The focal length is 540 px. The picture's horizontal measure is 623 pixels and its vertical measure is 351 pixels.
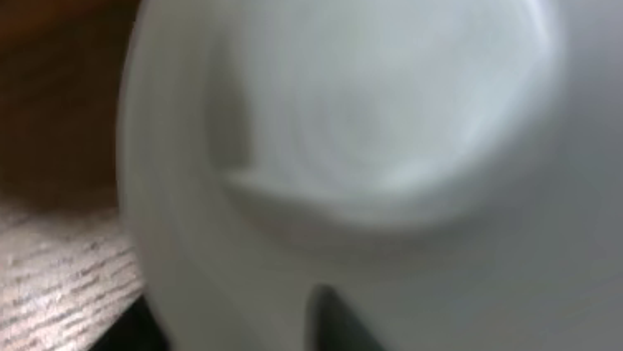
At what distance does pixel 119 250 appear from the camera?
11.9cm

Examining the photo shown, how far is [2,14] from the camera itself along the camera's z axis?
97mm

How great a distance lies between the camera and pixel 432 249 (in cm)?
13.4

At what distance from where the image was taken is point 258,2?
0.107 meters

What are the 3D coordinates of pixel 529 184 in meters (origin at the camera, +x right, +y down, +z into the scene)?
(0.051, 0.002, 0.135)

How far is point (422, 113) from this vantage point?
12.7 centimetres

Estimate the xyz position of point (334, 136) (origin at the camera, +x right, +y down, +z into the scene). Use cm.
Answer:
(0.5, -0.9, 12.1)

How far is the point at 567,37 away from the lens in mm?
129

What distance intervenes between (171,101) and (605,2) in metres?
0.098

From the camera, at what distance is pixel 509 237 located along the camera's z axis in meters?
0.133

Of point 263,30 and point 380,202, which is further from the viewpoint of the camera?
point 380,202

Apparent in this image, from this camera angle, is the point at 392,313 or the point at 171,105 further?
the point at 392,313

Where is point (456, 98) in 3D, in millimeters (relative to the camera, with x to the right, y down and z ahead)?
(33, -18, 128)

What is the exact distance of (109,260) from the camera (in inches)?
4.67

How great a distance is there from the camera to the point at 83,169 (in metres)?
0.111

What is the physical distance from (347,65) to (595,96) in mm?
58

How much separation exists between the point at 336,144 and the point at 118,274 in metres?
0.058

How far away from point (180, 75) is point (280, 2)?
25mm

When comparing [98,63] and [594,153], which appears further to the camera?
[594,153]

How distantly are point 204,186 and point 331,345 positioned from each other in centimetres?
5.0
